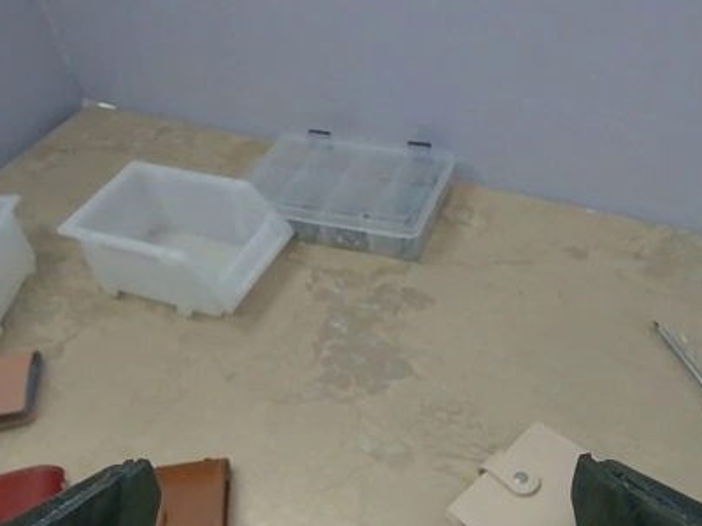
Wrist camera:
How far away from the viewer does the spot at pixel (55, 300) sit?

Around 771mm.

Camera distance of the spot at pixel (408, 55)?

Around 775mm.

What distance is the spot at pixel (357, 14) from the camera at?

Around 776mm.

In this picture, how far from the camera is the spot at pixel (311, 237)?

Around 781mm.

